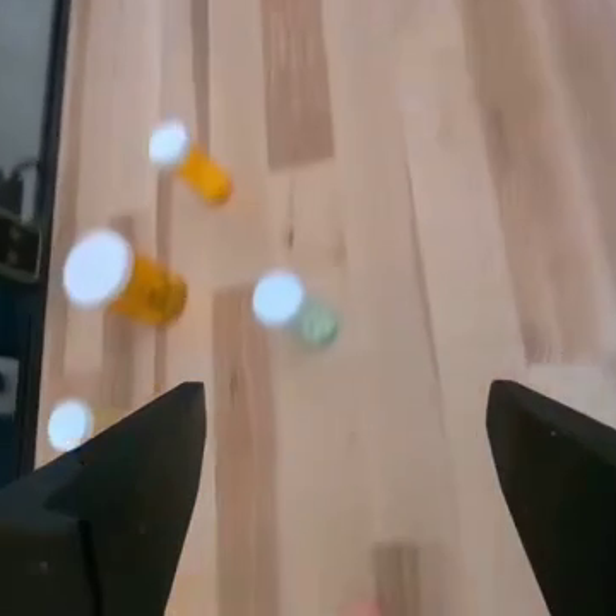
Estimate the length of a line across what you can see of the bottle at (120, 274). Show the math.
True span ≈ 7.6 cm
Edge pixels: (67, 262), (187, 291)
Apparent span = √((187 − 67)² + (291 − 262)²) = 123 px
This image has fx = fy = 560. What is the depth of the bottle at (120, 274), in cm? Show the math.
Depth = focal length × true span / apparent span = 560 × 7.6 / 123 = 34.6 cm
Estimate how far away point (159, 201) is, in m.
0.401
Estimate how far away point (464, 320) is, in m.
0.294
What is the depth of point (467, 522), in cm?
26.7
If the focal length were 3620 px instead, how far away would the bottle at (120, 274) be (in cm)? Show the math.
Depth = focal length × true span / apparent span = 3620 × 7.6 / 123 = 223.7 cm
